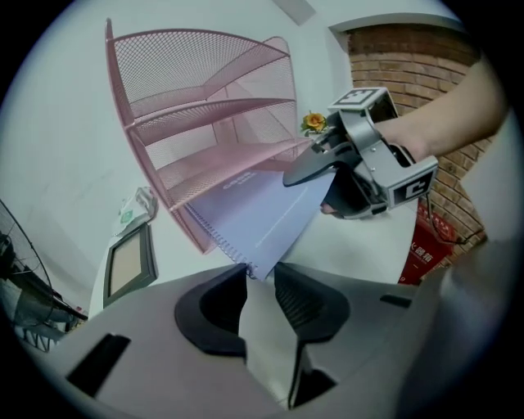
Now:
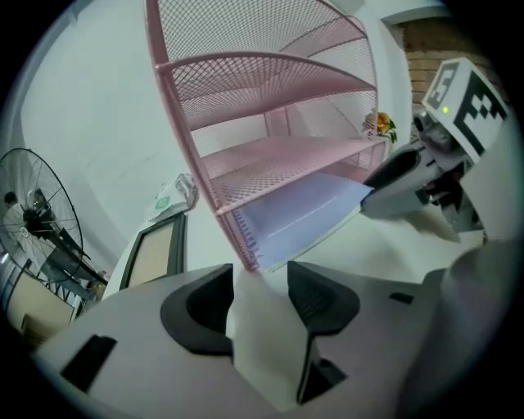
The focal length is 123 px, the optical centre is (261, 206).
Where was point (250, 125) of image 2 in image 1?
[200, 135]
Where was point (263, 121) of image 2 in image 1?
[211, 131]
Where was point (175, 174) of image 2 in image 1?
[134, 189]
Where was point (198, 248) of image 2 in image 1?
[164, 250]
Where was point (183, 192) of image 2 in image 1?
[144, 204]
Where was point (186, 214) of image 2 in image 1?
[149, 223]
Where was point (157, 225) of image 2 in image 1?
[125, 238]
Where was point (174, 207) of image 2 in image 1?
[138, 219]
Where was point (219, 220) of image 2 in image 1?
[174, 217]
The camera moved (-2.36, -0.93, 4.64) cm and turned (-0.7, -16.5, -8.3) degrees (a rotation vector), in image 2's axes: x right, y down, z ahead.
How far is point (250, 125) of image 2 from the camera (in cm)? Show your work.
In image 1: (200, 135)
Lens distortion: too large to triangulate
Estimated depth ≈ 35.2 cm
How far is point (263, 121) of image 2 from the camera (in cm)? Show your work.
In image 1: (211, 131)
Lens distortion: too large to triangulate
Estimated depth ≈ 34.8 cm
